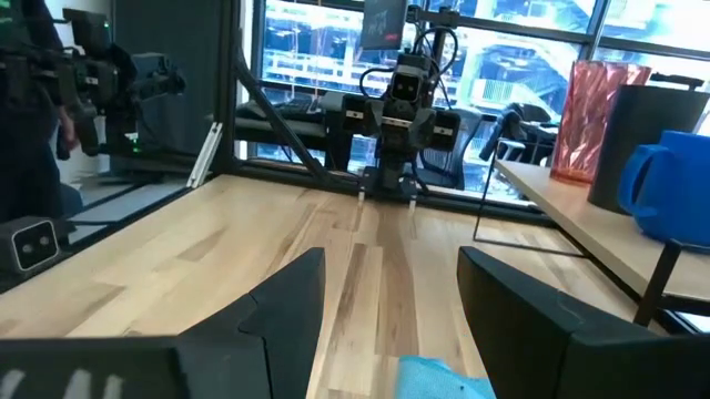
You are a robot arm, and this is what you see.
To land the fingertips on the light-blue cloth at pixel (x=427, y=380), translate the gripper 4.6cm right, 19.2cm down and 13.3cm forward.
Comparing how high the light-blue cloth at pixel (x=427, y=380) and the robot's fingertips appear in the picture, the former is lower.
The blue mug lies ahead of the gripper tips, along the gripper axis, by 18.0cm.
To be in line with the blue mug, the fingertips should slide 24.7cm right.
